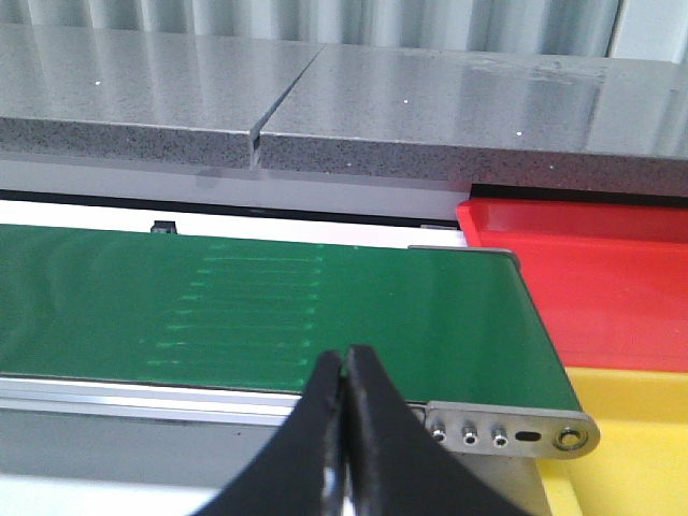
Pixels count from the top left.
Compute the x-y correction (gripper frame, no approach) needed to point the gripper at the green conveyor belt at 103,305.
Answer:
Left 14.1 centimetres, down 6.9 centimetres.
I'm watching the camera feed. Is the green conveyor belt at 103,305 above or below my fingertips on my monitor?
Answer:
Above.
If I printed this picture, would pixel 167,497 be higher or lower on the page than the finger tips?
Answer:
Lower.
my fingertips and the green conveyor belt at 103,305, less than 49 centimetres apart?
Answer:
Yes.
